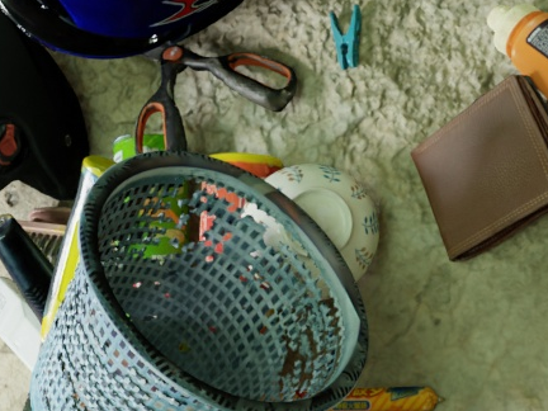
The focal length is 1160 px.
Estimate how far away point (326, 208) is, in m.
0.896
